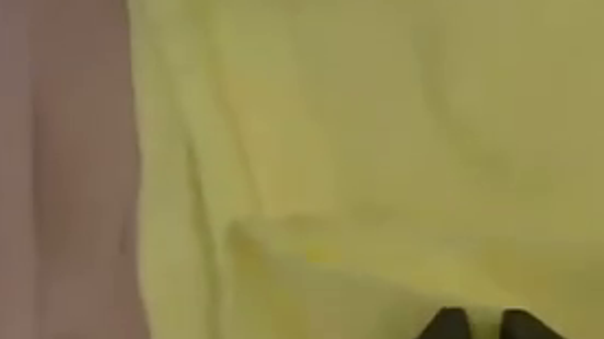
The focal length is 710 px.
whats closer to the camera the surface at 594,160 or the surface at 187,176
surface at 594,160
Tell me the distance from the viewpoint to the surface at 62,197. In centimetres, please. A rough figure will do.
18
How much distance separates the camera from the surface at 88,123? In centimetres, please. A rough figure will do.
18
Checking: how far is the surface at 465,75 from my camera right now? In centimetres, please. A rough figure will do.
15
